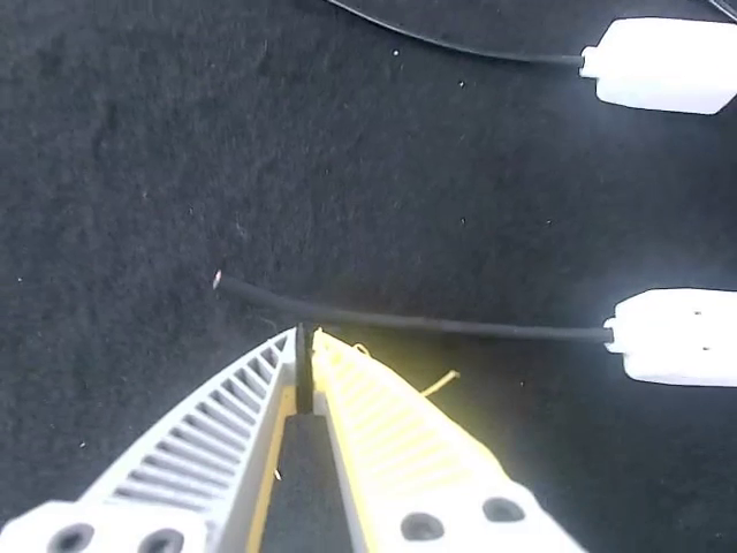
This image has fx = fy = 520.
Report the depth difference of point (610, 234) with respect to point (650, 335). Answer in meters. Just the number.
0.026
How far does point (592, 120) lie from the point of view of this shot? Answer in meters. Just the number.
0.210
Of point (168, 110) and point (183, 381), which lies nearer to the camera?
point (183, 381)
So how far is point (650, 335) from point (183, 381)? Answer in meters. Just the number.
0.153
